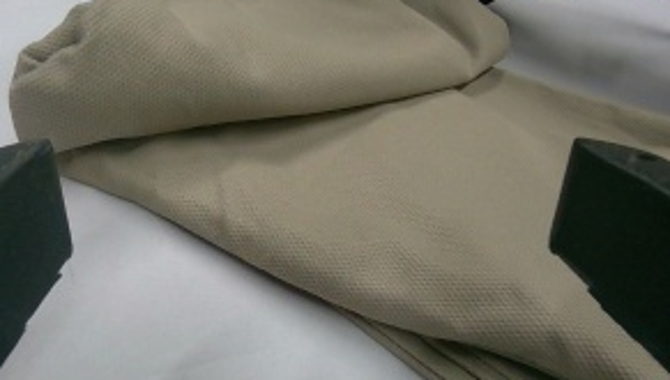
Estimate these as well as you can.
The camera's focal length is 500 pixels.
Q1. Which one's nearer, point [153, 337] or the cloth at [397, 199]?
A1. point [153, 337]

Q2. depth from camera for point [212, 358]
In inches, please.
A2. 5

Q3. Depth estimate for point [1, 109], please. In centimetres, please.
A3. 16

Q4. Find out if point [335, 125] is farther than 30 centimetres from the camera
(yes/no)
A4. No.

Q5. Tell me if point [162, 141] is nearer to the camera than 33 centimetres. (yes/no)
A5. Yes.

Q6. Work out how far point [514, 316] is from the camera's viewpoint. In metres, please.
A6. 0.13

